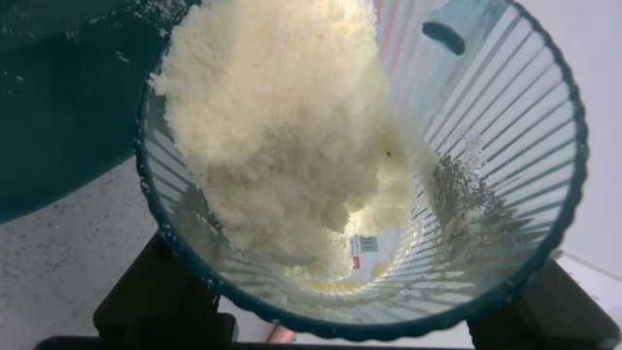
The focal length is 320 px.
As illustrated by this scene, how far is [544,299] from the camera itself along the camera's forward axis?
0.072 m

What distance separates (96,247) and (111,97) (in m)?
0.156

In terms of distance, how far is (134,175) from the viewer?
0.845ft

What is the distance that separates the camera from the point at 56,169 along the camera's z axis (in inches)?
5.24

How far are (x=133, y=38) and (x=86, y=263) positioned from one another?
18.6 centimetres

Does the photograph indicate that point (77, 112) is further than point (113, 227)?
No

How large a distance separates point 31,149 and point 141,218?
16.0cm

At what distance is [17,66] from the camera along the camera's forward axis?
15.1cm

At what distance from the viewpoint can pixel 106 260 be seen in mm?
271

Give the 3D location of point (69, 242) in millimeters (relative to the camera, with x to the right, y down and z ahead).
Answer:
(-178, 48, 232)

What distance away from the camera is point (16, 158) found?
0.130m

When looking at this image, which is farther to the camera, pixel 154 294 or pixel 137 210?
pixel 137 210

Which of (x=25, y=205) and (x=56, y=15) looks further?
(x=56, y=15)

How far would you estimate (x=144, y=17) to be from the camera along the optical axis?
18.2 centimetres

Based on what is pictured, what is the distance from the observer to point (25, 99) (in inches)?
5.70

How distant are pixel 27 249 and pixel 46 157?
0.119 meters

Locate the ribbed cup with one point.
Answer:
[530,136]

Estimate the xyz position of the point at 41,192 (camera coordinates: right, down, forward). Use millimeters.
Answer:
(-109, 6, 127)

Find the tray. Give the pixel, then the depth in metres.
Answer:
[58, 107], 0.148 metres
